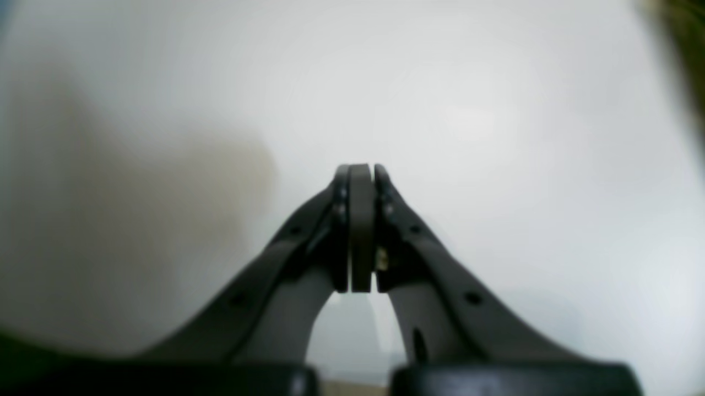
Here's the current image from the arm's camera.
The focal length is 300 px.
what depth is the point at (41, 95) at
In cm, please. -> 22.7 cm
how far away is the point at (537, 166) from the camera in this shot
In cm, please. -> 15.8 cm
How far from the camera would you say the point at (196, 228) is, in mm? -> 202 mm
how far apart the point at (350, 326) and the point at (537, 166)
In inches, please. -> 5.6 in
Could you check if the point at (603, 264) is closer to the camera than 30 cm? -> yes
